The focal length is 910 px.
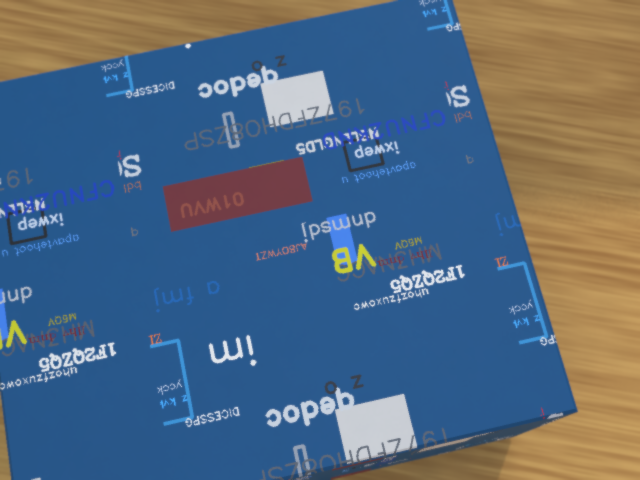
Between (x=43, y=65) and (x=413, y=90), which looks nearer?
(x=413, y=90)

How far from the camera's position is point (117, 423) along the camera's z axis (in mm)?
209

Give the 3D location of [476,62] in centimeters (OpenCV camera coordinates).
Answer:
(5.5, -6.3, 32.0)

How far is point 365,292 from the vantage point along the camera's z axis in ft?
0.713

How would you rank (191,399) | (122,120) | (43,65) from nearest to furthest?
(191,399) < (122,120) < (43,65)

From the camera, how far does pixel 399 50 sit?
9.28 inches

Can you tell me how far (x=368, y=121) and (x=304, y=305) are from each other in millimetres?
50

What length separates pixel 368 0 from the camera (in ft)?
1.076

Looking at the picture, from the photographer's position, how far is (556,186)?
1.007 feet

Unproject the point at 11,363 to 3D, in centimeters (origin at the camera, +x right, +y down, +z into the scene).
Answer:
(-7.3, 2.9, 21.3)

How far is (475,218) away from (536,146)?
0.099 meters

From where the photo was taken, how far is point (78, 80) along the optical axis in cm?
23.4

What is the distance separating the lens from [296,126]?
0.230m

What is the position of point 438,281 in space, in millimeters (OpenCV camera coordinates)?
(29, 10, 218)

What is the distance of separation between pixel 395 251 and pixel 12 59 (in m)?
0.177

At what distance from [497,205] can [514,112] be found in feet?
0.331

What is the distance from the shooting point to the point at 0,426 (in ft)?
0.936

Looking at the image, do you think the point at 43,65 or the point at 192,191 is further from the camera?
the point at 43,65

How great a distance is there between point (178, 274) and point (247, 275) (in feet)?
0.055

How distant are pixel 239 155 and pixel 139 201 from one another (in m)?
0.027

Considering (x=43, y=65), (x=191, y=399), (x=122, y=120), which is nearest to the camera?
(x=191, y=399)

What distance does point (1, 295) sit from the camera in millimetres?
218
